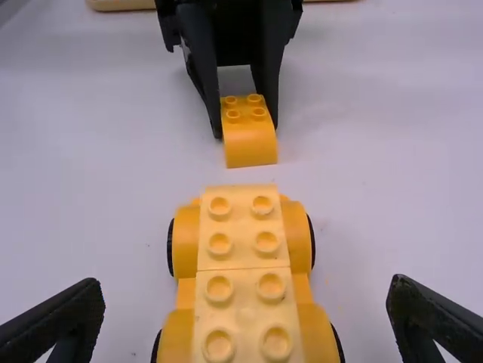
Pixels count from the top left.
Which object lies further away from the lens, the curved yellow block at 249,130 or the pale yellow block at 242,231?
The curved yellow block.

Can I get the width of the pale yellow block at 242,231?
Approximately 31 mm.

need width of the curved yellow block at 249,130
Approximately 32 mm.

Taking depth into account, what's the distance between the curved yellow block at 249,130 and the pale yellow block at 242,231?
Approximately 88 mm.

